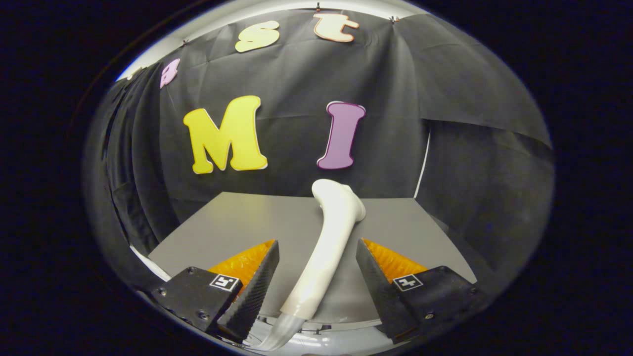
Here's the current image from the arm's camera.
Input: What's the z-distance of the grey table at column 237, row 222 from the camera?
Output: 0.249m
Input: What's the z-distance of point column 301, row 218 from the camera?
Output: 0.272m
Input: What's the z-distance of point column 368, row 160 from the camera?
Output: 0.596m
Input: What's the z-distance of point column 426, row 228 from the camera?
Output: 0.215m
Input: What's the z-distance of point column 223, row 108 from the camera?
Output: 0.445m
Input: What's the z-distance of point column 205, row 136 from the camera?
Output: 0.460m
